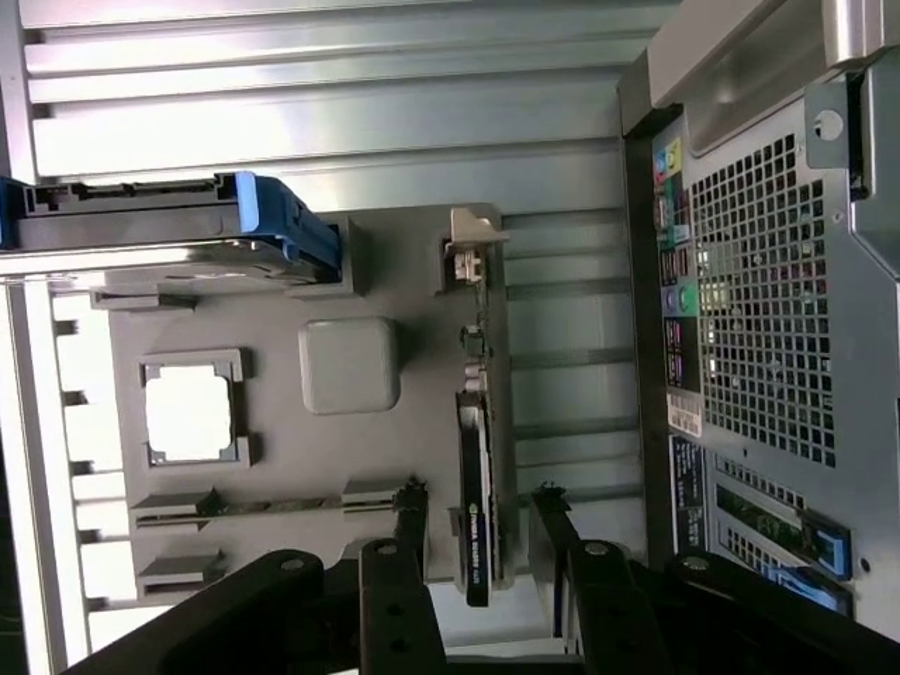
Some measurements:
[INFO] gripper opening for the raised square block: 29 mm
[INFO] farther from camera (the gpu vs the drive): the gpu
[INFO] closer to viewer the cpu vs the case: the case
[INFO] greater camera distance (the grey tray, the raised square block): the grey tray
